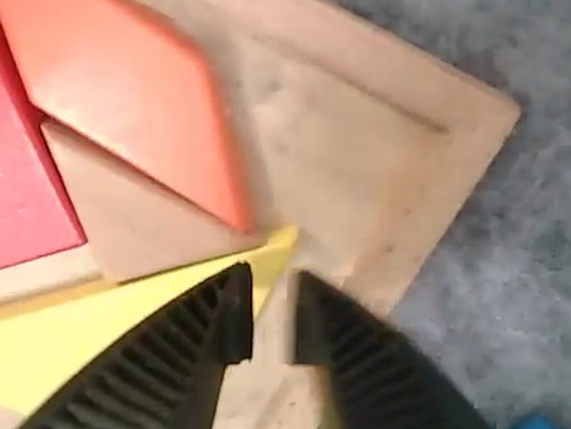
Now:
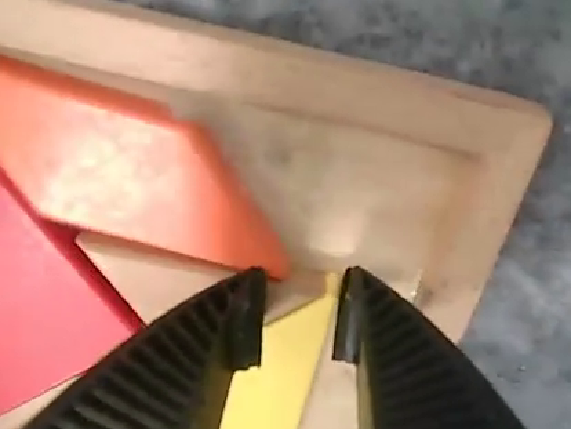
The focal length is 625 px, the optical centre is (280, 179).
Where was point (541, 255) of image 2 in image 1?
[469, 246]
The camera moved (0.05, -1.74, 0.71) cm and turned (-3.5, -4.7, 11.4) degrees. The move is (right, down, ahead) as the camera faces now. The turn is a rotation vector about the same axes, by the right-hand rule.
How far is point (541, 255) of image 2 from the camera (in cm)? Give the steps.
Same point in image 1: (469, 246)
Lens distortion: small
Corrected for the turn = (469, 246) rotated by (3.5, 4.7, -11.4) degrees = (532, 164)
Shift in y = 164 - 255 = -91 px
Pixels from centre = 164 - 179 = -15 px
Depth = (focal length · move down - pixels from centre · move ahead) / shift = (625 · (-1.74) - (-15) · 0.71) / (-91) = (-1087.5 - (-10.65)) / (-91) = -1076.85 / (-91) = 11.8 cm
